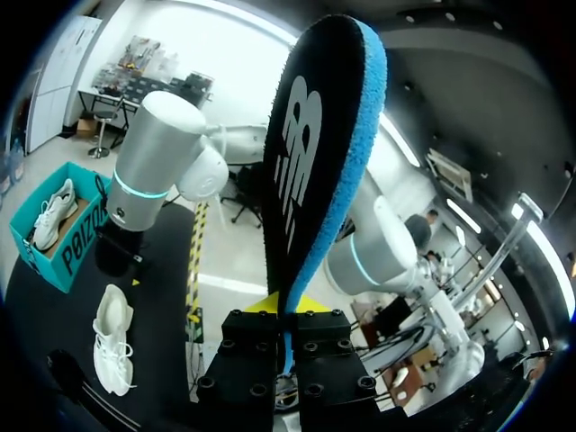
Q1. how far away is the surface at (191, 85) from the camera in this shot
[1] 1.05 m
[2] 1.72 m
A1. 2

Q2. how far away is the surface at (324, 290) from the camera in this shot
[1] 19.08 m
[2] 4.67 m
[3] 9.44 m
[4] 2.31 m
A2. 4

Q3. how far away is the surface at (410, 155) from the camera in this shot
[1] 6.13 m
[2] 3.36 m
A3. 2

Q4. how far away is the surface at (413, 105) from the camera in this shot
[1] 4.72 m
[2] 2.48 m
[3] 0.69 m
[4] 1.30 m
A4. 2

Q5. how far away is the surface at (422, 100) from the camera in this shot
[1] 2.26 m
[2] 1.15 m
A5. 1

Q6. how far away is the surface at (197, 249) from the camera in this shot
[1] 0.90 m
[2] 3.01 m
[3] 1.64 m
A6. 3

